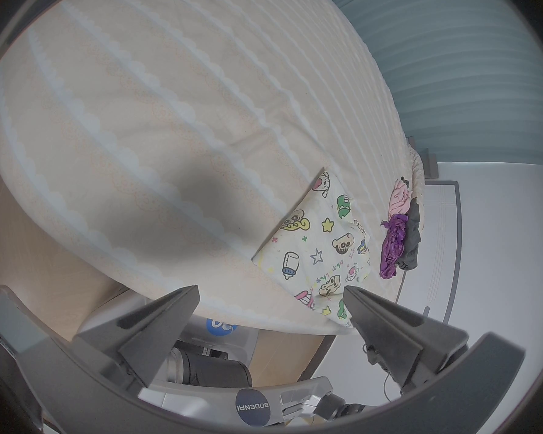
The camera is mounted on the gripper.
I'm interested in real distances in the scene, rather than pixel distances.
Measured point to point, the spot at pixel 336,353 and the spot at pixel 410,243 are 111.0 cm apart.
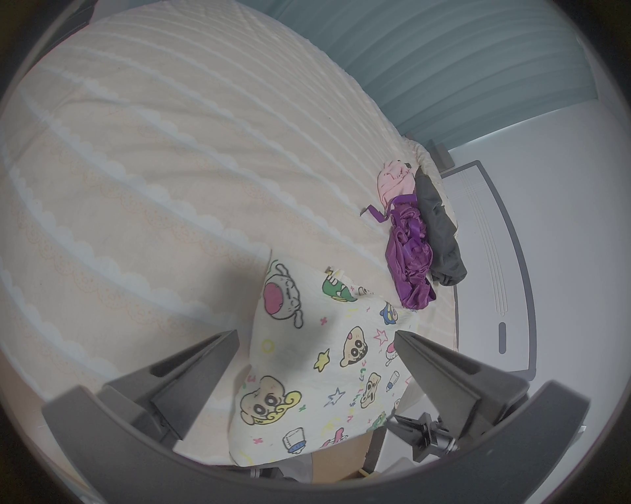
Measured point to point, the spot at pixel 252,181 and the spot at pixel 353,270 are 19.1 cm apart.
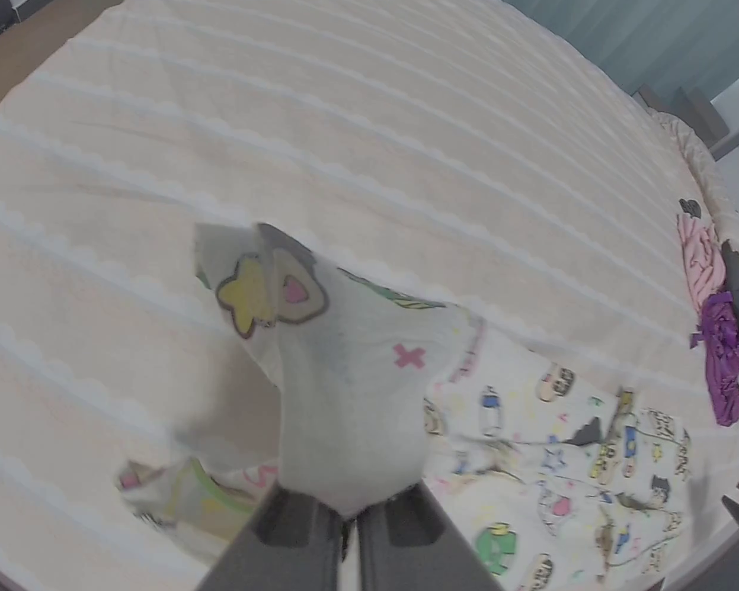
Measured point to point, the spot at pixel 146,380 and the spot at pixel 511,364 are 26.9 cm apart.
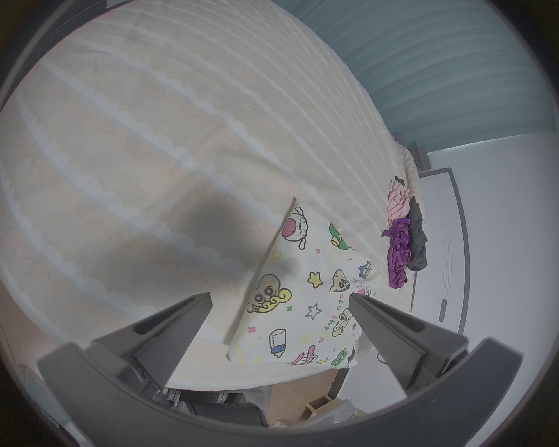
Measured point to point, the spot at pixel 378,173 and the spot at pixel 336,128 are 28.4 cm apart.
